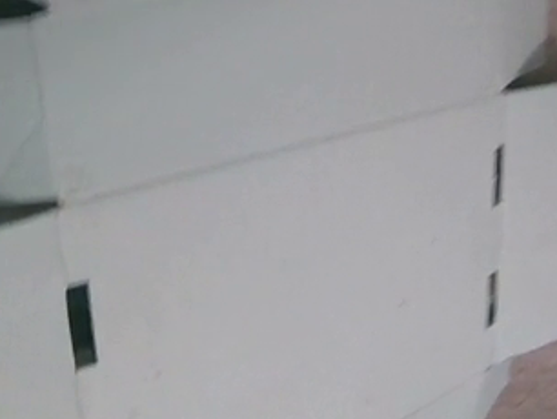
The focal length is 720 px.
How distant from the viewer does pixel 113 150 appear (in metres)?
0.151

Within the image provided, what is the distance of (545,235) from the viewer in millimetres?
260

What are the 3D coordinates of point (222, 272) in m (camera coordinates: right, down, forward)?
(-0.014, 0.015, 0.177)

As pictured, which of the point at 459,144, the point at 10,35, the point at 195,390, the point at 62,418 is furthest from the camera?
the point at 459,144

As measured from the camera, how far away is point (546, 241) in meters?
0.261

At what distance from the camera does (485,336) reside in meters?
0.257

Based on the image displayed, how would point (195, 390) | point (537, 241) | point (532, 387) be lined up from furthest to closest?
1. point (532, 387)
2. point (537, 241)
3. point (195, 390)

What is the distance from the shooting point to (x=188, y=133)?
0.528 feet

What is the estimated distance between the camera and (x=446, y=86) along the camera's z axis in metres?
0.212

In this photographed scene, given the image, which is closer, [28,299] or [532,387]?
[28,299]

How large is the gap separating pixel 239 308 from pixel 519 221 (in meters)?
0.115

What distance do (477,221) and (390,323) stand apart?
45mm

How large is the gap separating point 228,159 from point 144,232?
0.026 metres

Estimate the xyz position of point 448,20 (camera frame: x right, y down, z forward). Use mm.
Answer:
(50, -55, 206)

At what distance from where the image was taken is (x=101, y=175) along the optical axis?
5.95 inches

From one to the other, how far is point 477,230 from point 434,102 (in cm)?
5.1

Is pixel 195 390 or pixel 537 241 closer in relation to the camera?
pixel 195 390

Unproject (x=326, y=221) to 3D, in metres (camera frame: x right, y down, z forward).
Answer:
(0.013, 0.003, 0.195)

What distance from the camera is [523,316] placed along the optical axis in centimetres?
26.7

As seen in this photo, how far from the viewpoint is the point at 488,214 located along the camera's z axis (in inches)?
9.42

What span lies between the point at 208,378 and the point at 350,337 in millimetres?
50

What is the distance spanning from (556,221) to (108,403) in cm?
17.2

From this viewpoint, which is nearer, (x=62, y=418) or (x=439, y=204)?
(x=62, y=418)
